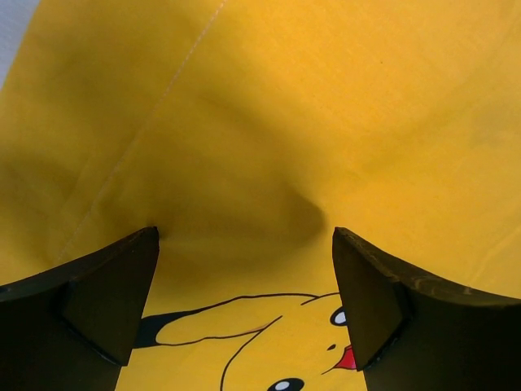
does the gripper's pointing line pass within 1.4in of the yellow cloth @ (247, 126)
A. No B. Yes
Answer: A
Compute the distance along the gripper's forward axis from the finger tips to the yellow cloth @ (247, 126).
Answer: 0.021m
